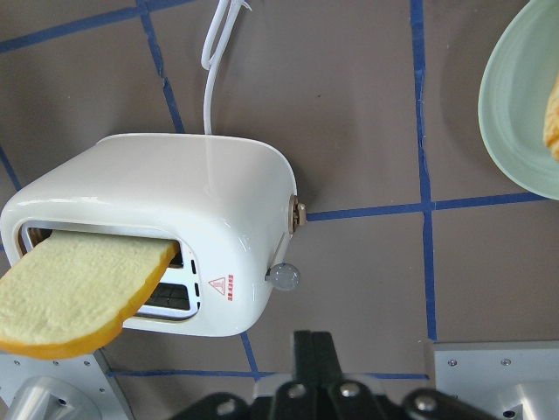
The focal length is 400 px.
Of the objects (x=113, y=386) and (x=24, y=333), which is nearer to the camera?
(x=24, y=333)

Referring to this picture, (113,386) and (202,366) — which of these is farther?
(113,386)

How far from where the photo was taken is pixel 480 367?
0.489 meters

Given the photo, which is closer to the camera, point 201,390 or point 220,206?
point 220,206

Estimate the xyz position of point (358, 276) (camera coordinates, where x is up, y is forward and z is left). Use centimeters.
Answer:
(-8.0, 47.3, -8.6)

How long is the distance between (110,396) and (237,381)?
0.226m

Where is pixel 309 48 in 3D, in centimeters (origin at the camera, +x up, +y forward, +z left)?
(14.4, 36.8, -2.3)

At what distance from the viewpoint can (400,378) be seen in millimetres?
535

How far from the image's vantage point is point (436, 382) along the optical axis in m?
0.515

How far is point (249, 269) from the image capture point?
0.298 metres

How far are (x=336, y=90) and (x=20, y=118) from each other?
362 mm

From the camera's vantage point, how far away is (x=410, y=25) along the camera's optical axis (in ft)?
1.130

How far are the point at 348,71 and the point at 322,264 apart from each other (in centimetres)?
21.9

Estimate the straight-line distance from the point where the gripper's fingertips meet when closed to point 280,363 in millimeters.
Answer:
435

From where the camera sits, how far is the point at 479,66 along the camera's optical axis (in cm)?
34.9

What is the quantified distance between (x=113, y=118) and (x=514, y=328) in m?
0.511

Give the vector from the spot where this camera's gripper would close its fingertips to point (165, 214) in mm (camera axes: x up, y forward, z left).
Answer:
(55, 129, 96)

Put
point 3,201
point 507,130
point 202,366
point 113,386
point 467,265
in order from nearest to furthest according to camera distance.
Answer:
point 507,130, point 467,265, point 3,201, point 202,366, point 113,386

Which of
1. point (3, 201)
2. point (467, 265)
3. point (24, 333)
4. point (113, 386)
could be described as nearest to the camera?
point (24, 333)

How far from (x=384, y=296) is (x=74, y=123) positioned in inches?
16.02

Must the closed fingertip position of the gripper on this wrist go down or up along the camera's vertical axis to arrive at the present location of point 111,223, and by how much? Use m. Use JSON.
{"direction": "up", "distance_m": 0.048}

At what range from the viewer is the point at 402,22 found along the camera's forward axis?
0.344 metres

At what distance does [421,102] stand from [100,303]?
31.2 centimetres

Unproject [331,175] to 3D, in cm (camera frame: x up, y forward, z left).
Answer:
(3.3, 42.1, -4.9)

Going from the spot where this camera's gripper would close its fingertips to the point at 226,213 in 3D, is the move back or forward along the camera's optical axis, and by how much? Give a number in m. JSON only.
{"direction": "forward", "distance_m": 0.137}

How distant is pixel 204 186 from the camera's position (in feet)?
1.039

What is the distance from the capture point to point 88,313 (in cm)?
25.8
